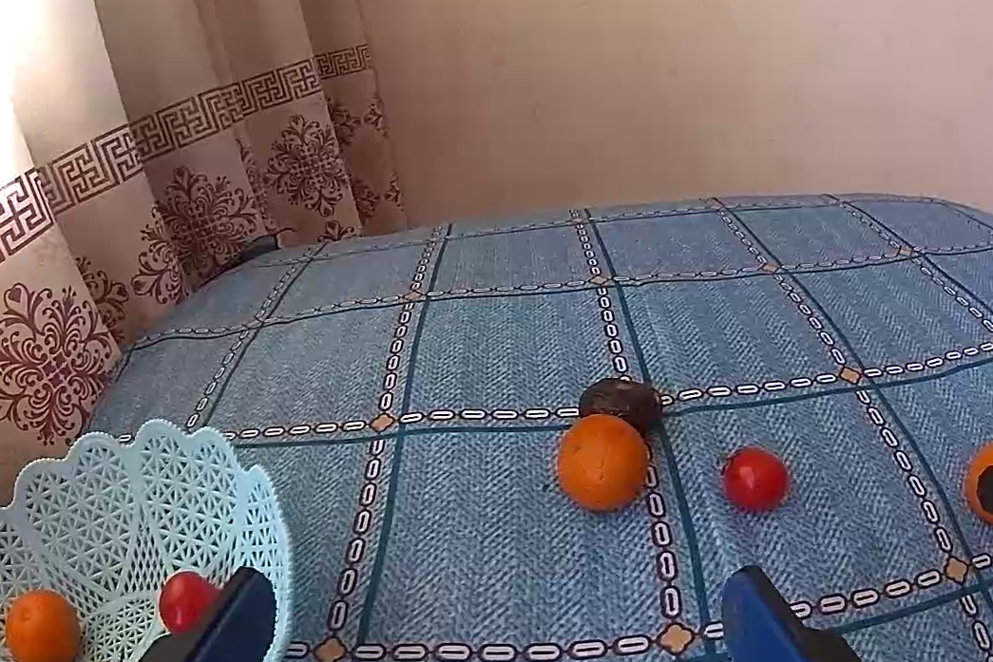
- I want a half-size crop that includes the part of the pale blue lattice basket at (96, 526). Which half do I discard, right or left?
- Right
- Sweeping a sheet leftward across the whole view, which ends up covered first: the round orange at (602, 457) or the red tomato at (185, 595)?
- The round orange
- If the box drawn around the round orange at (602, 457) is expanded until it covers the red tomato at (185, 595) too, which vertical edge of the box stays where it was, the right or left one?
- Right
